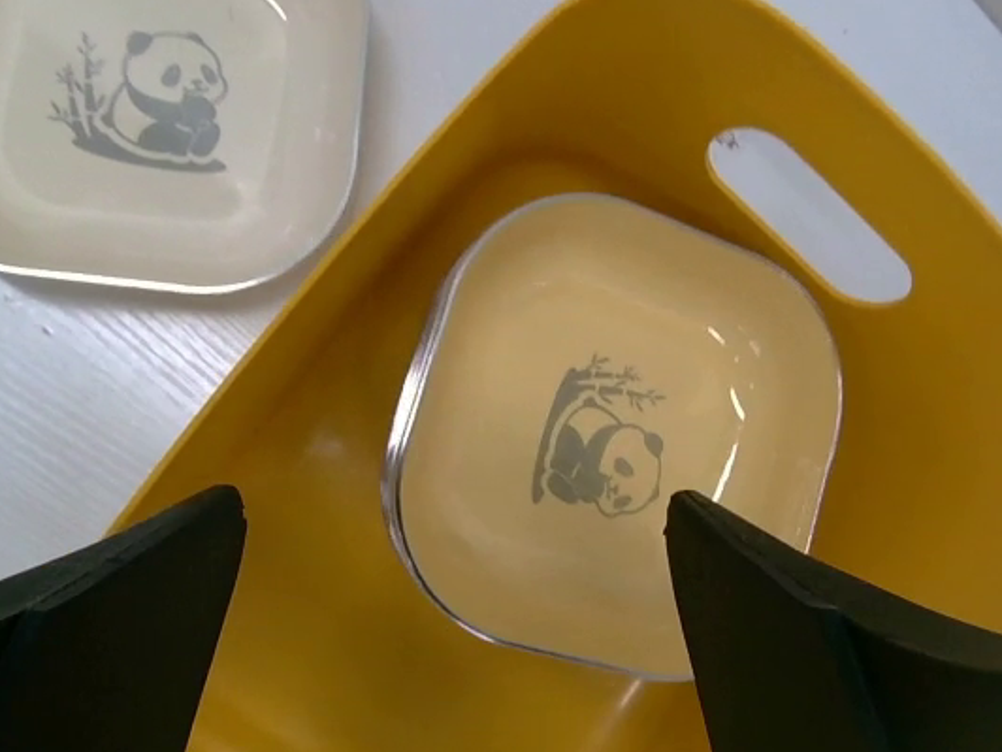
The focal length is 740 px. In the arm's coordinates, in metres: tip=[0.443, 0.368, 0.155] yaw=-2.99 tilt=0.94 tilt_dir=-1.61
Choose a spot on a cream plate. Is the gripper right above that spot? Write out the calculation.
Cream plate: at (616, 359)
Spot straight below the gripper: (403, 484)
Gap right in the picture ≈ 0.078 m
Gap up in the picture ≈ 0.041 m
Picture right, in the arm's axes = (cos(yaw), sin(yaw)) = (cos(-2.99), sin(-2.99)) = (-0.989, -0.151)
Picture up, in the arm's axes = (-sin(yaw), cos(yaw)) = (0.151, -0.989)
Move = gap right × picture right + gap up × picture up = 0.078 × (-0.989, -0.151) + 0.041 × (0.151, -0.989) = (-0.071, -0.052) m
New position = tip + move = (0.443, 0.368) + (-0.071, -0.052) = (0.372, 0.316) m
Distance to move = √((-0.071)² + (-0.052)²) = 0.088 m
Lined up (within 0.02 m)? 0.088 ≥ 0.02, so no
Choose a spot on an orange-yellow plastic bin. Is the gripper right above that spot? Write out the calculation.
Orange-yellow plastic bin: at (370, 735)
Spot straight below the gripper: (403, 484)
Gap right in the picture ≈ -0.003 m
Gap up in the picture ≈ -0.098 m
Picture right, in the arm's axes = (cos(yaw), sin(yaw)) = (cos(-2.99), sin(-2.99)) = (-0.989, -0.151)
Picture up, in the arm's axes = (-sin(yaw), cos(yaw)) = (0.151, -0.989)
Move = gap right × picture right + gap up × picture up = -0.003 × (-0.989, -0.151) + (-0.098) × (0.151, -0.989) = (-0.012, 0.097) m
New position = tip + move = (0.443, 0.368) + (-0.012, 0.097) = (0.431, 0.465) m
Distance to move = √((-0.012)² + 0.097²) = 0.098 m
Lined up (within 0.02 m)? 0.098 ≥ 0.02, so no
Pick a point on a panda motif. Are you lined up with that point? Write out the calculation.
Panda motif: at (159, 114)
Spot straight below the gripper: (403, 484)
Gap right in the picture ≈ -0.079 m
Gap up in the picture ≈ 0.125 m
Picture right, in the arm's axes = (cos(yaw), sin(yaw)) = (cos(-2.99), sin(-2.99)) = (-0.989, -0.151)
Picture up, in the arm's axes = (-sin(yaw), cos(yaw)) = (0.151, -0.989)
Move = gap right × picture right + gap up × picture up = -0.079 × (-0.989, -0.151) + 0.125 × (0.151, -0.989) = (0.097, -0.112) m
New position = tip + move = (0.443, 0.368) + (0.097, -0.112) = (0.540, 0.256) m
Distance to move = √(0.097² + (-0.112)²) = 0.148 m
Lined up (within 0.02 m)? 0.148 ≥ 0.02, so no
